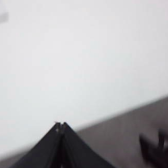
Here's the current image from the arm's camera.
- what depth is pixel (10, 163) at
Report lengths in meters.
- about 0.751 m
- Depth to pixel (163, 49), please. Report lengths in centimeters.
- about 93.0 cm
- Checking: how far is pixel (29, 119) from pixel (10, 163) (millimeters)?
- about 155 mm
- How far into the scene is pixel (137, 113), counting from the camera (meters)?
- about 0.872 m
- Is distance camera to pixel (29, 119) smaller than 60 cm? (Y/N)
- N
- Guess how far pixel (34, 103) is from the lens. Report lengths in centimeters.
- about 81.7 cm
